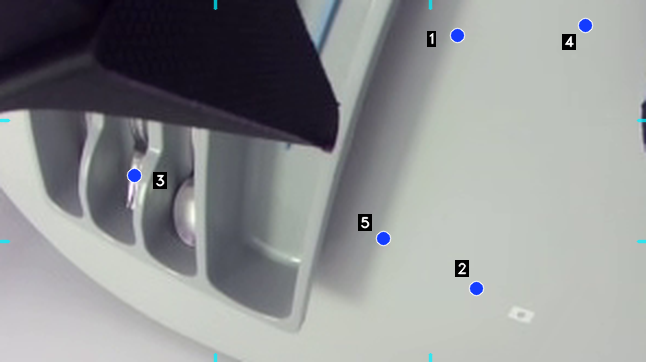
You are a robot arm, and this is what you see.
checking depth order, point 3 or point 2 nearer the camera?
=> point 2
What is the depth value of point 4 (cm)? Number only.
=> 21.5
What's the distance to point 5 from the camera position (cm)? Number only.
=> 36.3
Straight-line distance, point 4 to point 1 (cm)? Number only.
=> 6.7
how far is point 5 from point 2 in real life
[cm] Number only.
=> 8.1
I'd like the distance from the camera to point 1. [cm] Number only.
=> 25.1
